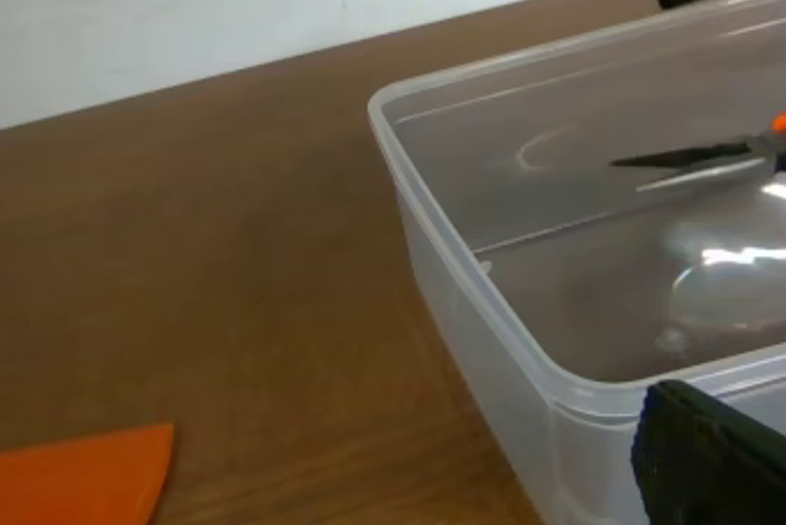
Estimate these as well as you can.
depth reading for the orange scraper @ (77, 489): 29 centimeters.
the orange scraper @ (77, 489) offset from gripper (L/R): 8 centimeters left.
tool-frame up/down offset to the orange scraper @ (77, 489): 17 centimeters down.
